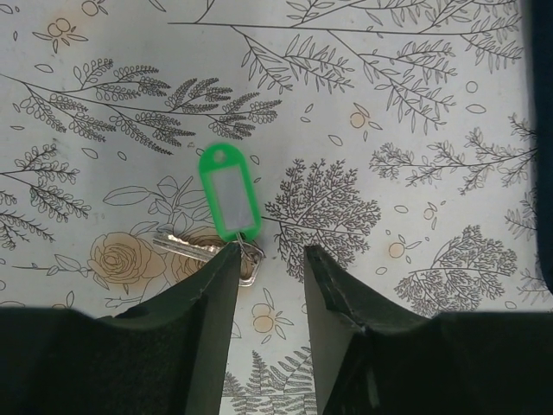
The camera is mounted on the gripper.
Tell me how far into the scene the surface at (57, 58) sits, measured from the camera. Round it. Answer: Close to 14 centimeters.
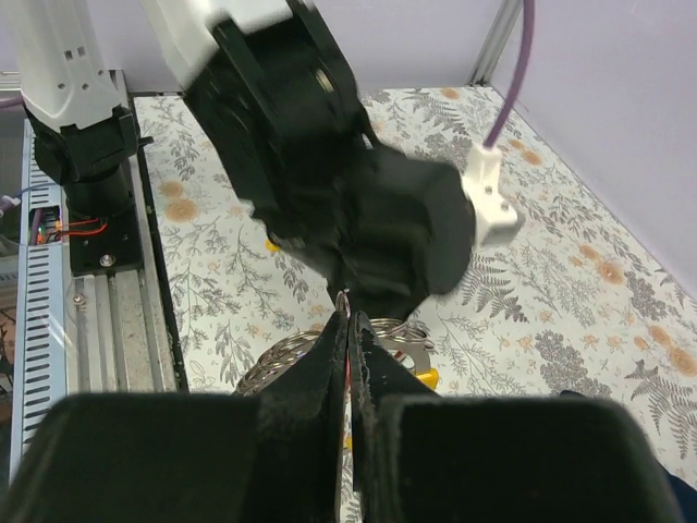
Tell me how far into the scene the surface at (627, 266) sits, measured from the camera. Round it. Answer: Close to 65 centimeters.
